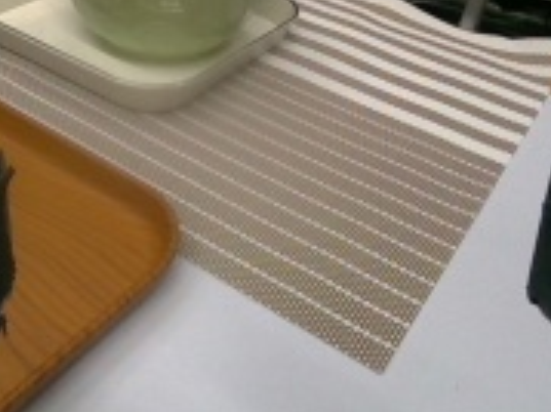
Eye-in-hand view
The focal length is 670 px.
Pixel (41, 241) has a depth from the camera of 23.8 cm.
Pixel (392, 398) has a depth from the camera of 21.9 cm.
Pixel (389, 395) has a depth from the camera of 21.9 cm.
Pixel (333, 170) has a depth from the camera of 30.6 cm.
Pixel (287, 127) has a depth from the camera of 32.6 cm.
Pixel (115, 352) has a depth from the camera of 21.2 cm.
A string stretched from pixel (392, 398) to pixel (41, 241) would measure 13.1 cm.
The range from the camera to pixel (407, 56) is 40.4 cm.
